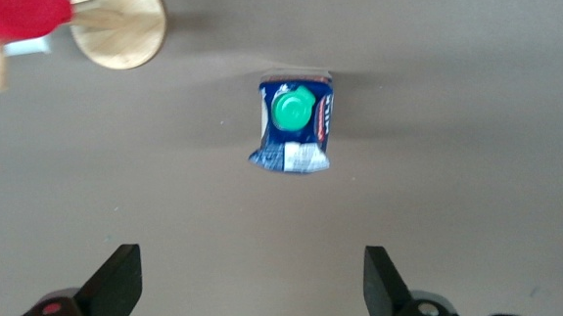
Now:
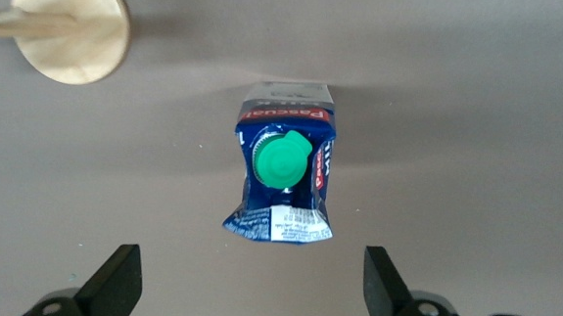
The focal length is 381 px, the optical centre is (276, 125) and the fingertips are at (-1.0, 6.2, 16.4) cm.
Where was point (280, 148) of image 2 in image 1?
[292, 100]
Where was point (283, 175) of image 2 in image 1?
[294, 120]
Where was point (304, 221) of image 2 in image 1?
[308, 154]
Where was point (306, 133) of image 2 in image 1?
[312, 88]
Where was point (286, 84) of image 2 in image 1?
[294, 70]
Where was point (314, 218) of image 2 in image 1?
[316, 152]
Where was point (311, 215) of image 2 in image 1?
[314, 149]
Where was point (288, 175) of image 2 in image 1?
[297, 120]
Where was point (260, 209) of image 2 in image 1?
[277, 146]
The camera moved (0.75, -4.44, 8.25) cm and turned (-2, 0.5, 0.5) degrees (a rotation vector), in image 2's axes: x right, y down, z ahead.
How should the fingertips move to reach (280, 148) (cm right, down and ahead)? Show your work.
Same point in image 1: (292, 100)
Lens distortion: small
With the camera's turn undone = (292, 100) rotated by (2, -0.5, -0.5) degrees = (288, 86)
Shift in y = 86 − 148 = -62 px
Pixels from centre = 86 − 125 = -39 px
Depth = (focal length × move down − pixels from centre × move ahead) / shift = (381 × (-4.44) − (-39) × 8.25) / (-62) = (-1691.64 − (-321.75)) / (-62) = -1369.89 / (-62) = 22.1 cm
Right of the camera = (x − centre x) × depth / focal length = (280 − 276) × 22.1 / 381 = 0.2 cm
Down from the camera = (y − centre y) × depth / focal length = (148 − 125) × 22.1 / 381 = 1.3 cm
From the fingertips = (right, down, depth) − fingertips = (0.2, 1.3, 22.1) − (-1.0, 6.2, 16.4) = (1.2, -4.9, 5.7) cm
Between the fingers? no
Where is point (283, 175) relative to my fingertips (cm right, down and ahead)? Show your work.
Same point in image 1: (294, 120)
Lens distortion: small
With the camera's turn undone = (294, 120) rotated by (2, -0.5, -0.5) degrees = (291, 107)
Shift in y = 107 − 175 = -68 px
Pixels from centre = 107 − 125 = -18 px
Depth = (focal length × move down − pixels from centre × move ahead) / shift = (381 × (-4.44) − (-18) × 8.25) / (-68) = (-1691.64 − (-148.5)) / (-68) = -1543.14 / (-68) = 22.7 cm
Right of the camera = (x − centre x) × depth / focal length = (283 − 276) × 22.7 / 381 = 0.4 cm
Down from the camera = (y − centre y) × depth / focal length = (175 − 125) × 22.7 / 381 = 3.0 cm
From the fingertips = (right, down, depth) − fingertips = (0.4, 3.0, 22.7) − (-1.0, 6.2, 16.4) = (1.4, -3.2, 6.3) cm
Between the fingers? no
